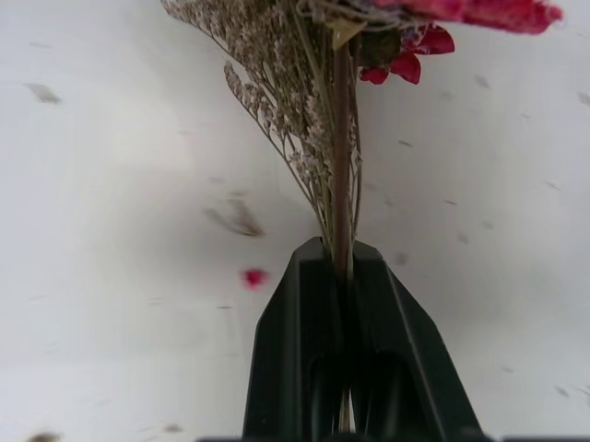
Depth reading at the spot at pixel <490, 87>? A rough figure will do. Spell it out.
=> eleven centimetres
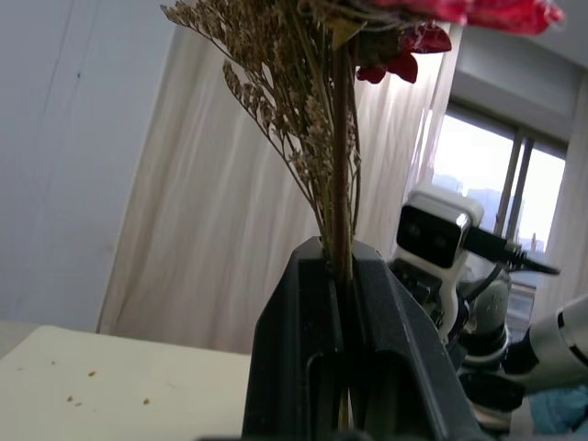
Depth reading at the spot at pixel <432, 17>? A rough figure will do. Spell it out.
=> seven centimetres
